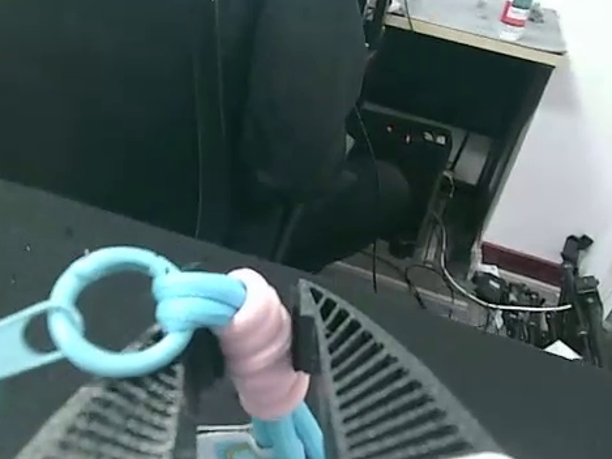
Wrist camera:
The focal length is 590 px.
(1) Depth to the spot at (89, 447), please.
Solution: about 8.4 centimeters
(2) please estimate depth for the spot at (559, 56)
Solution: about 126.1 centimeters
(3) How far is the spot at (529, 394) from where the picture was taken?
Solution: about 36.6 centimeters
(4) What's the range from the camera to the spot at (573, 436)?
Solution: about 34.6 centimeters
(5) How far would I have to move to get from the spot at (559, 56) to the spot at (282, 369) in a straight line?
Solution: about 132.7 centimeters
